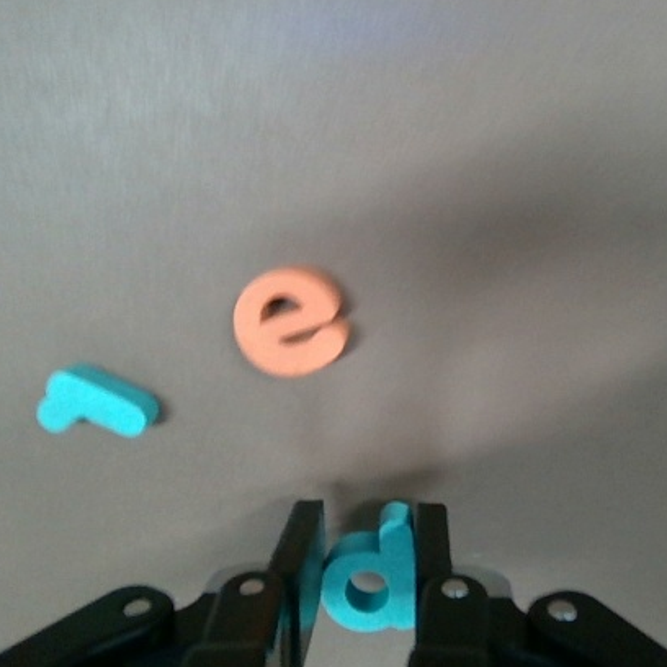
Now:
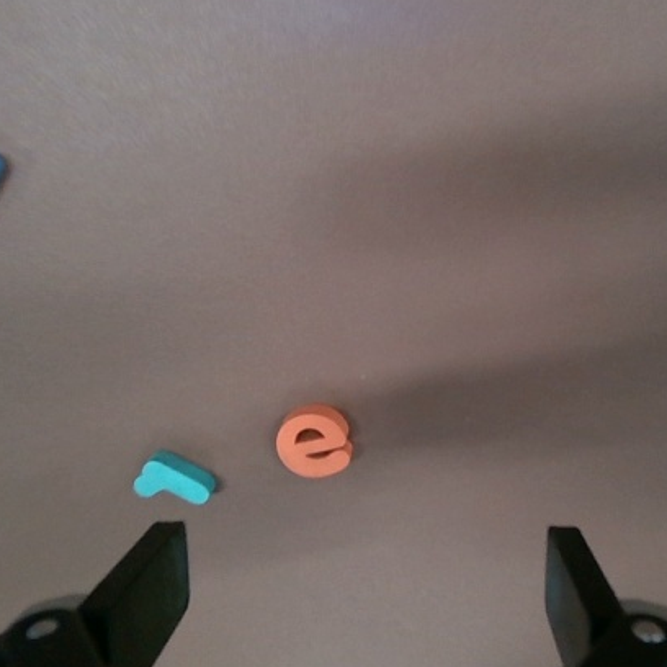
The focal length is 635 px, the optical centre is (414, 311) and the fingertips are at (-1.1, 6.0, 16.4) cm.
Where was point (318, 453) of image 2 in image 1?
[296, 335]
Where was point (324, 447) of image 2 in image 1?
[304, 323]
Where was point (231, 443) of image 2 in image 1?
[177, 340]
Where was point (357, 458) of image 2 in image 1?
[354, 348]
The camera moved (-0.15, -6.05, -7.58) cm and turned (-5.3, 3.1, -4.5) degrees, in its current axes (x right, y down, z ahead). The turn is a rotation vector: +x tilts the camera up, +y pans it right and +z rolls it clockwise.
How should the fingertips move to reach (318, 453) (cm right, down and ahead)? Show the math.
Match in image 1: (296, 335)
Lens distortion: small
Corrected for the turn = (296, 335) rotated by (5.3, -3.1, 4.5) degrees = (261, 265)
Shift in y = 265 - 453 = -188 px
Pixels from centre = 265 - 311 = -46 px
Depth = (focal length * move down - pixels from centre * move ahead) / shift = (635 * (-6.05) - (-46) * (-7.58)) / (-188) = (-3841.75 - 348.68) / (-188) = -4190.43 / (-188) = 22.3 cm
Right of the camera = (x - centre x) * depth / focal length = (318 - 414) * 22.3 / 635 = -3.4 cm
Down from the camera = (y - centre y) * depth / focal length = (453 - 311) * 22.3 / 635 = 5.0 cm
Offset = (right, down, depth) - fingertips = (-3.4, 5.0, 22.3) - (-1.1, 6.0, 16.4) = (-2.3, -1.0, 5.9) cm
Between the fingers? no
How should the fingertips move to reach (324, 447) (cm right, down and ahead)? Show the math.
Match in image 1: (304, 323)
Lens distortion: small
Corrected for the turn = (304, 323) rotated by (5.3, -3.1, 4.5) degrees = (270, 254)
Shift in y = 254 - 447 = -193 px
Pixels from centre = 254 - 311 = -57 px
Depth = (focal length * move down - pixels from centre * move ahead) / shift = (635 * (-6.05) - (-57) * (-7.58)) / (-193) = (-3841.75 - 432.06) / (-193) = -4273.81 / (-193) = 22.1 cm
Right of the camera = (x - centre x) * depth / focal length = (324 - 414) * 22.1 / 635 = -3.1 cm
Down from the camera = (y - centre y) * depth / focal length = (447 - 311) * 22.1 / 635 = 4.7 cm
Offset = (right, down, depth) - fingertips = (-3.1, 4.7, 22.1) - (-1.1, 6.0, 16.4) = (-2.0, -1.3, 5.7) cm
Between the fingers? no
